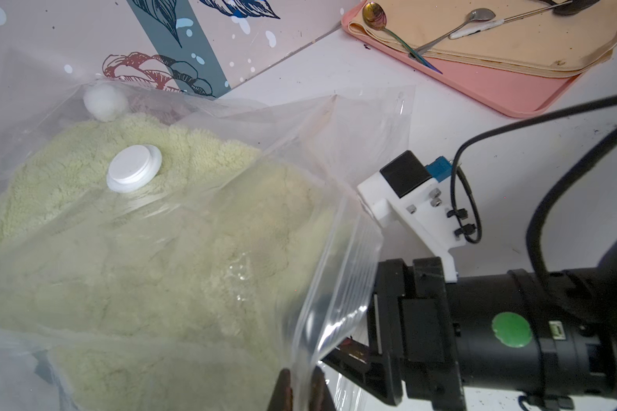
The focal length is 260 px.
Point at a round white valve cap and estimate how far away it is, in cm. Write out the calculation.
Location: (137, 163)
Endpoints: (107, 181), (160, 154)
Apparent span = √((160 − 107)² + (181 − 154)²) = 59 px
Actual span ≈ 5.1 cm
Distance = focal length × actual span ÷ apparent span = 260 × 5.1 ÷ 59 = 22.5 cm
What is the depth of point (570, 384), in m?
0.113
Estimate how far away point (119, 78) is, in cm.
44.2
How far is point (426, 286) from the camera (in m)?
0.135
